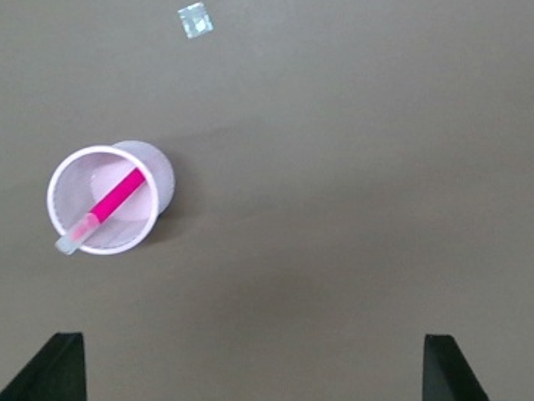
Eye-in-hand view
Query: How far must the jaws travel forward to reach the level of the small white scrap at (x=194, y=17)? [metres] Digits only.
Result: 0.394
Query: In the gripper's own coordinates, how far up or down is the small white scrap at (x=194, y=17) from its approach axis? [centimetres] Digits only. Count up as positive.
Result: 13.6
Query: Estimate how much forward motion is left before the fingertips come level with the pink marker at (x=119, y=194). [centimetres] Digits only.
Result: 33.4
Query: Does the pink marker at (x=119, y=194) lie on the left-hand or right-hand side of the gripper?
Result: left
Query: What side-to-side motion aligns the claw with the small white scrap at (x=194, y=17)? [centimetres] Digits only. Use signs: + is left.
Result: 8.4
